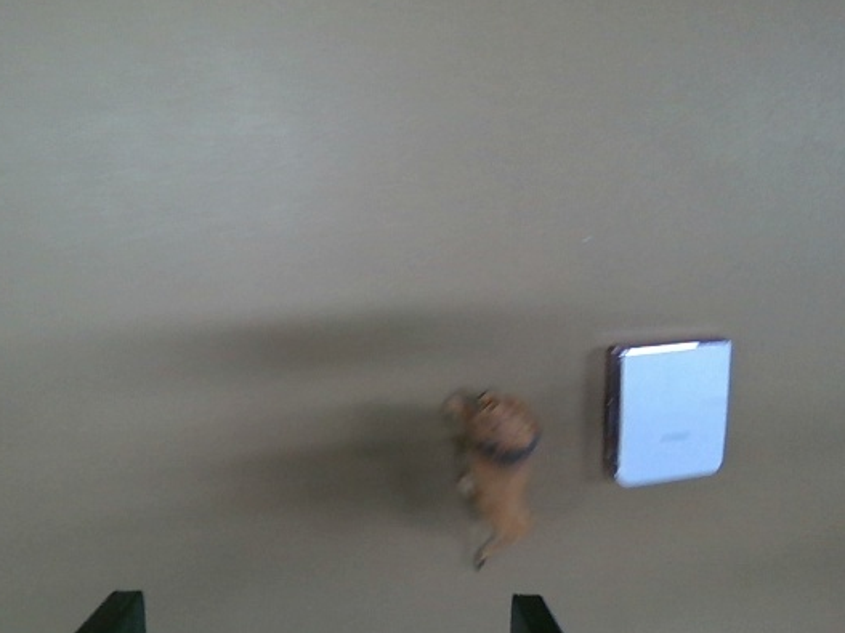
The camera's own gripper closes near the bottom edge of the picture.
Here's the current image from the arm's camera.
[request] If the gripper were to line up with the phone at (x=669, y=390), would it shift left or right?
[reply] Right
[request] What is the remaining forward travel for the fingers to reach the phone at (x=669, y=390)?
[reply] 0.215m
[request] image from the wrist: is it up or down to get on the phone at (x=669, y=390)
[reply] Up
